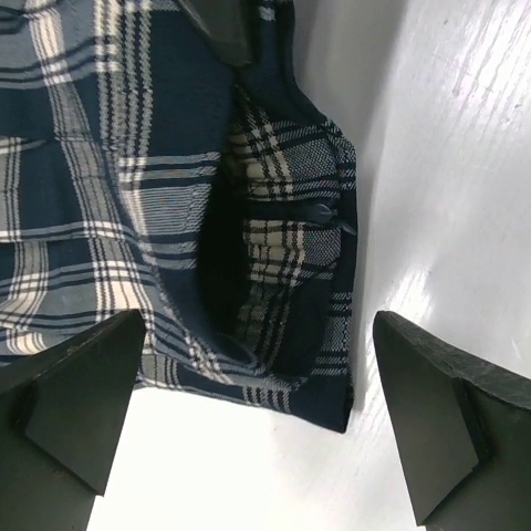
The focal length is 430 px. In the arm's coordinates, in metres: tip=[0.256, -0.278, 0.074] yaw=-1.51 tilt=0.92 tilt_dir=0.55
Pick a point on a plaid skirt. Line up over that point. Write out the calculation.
Plaid skirt: at (84, 166)
Going straight down, the gripper lands at: (307, 302)
Error right in the picture ~ -0.106 m
Error up in the picture ~ 0.061 m
Picture right, in the arm's axes = (cos(yaw), sin(yaw)) = (cos(-1.51), sin(-1.51)) = (0.061, -0.998)
Picture up, in the arm's axes = (-sin(yaw), cos(yaw)) = (0.998, 0.061)
Move = error right * picture right + error up * picture up = -0.106 * (0.061, -0.998) + 0.061 * (0.998, 0.061) = (0.054, 0.110) m
Goal = tip + move = (0.256, -0.278) + (0.054, 0.110) = (0.310, -0.168) m
Length of the move = sqrt(0.054**2 + 0.110**2) = 0.123 m
Lined up to begin with (within 0.02 m)? 0.123 >= 0.02, so no
